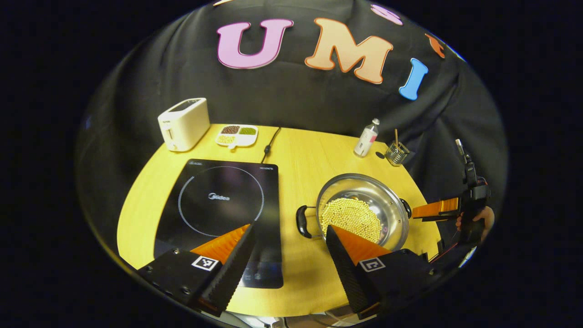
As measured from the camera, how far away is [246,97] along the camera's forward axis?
1.694 feet

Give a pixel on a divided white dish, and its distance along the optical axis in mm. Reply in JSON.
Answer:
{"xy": [237, 135], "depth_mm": 520}

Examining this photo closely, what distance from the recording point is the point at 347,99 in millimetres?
514

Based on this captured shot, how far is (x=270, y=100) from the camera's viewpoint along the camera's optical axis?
53.3 cm

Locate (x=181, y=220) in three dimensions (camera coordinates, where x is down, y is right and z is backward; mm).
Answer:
(120, -218, -207)

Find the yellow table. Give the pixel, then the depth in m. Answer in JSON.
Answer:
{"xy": [300, 150], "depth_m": 0.528}

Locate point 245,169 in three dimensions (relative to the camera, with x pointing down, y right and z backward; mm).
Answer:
(8, -117, -352)

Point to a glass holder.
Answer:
(396, 154)

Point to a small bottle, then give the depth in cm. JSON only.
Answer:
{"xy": [366, 137], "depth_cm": 49.3}

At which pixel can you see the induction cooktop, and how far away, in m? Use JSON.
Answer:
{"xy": [218, 214], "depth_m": 0.243}

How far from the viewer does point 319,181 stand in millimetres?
427

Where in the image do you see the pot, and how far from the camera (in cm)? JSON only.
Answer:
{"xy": [391, 214], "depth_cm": 29.6}

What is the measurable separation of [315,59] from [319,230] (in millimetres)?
617

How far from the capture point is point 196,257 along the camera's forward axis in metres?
0.061

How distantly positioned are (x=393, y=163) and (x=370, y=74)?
458 mm

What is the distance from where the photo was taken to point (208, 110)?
1.763ft

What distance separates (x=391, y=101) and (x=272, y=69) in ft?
1.796

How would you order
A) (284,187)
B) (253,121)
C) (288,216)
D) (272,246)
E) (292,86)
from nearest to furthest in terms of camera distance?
(272,246) < (288,216) < (284,187) < (292,86) < (253,121)

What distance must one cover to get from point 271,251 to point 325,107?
587 millimetres

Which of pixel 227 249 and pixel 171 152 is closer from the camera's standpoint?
pixel 227 249

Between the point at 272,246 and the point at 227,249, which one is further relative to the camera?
the point at 272,246

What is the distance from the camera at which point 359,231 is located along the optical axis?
0.903ft

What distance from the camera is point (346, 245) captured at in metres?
0.097
